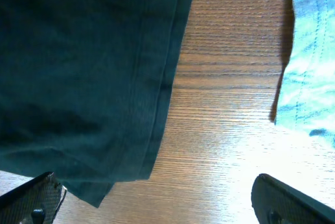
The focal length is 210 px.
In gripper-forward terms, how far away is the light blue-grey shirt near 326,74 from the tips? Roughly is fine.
0.08 metres.
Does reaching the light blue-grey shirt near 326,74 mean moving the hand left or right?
Right.
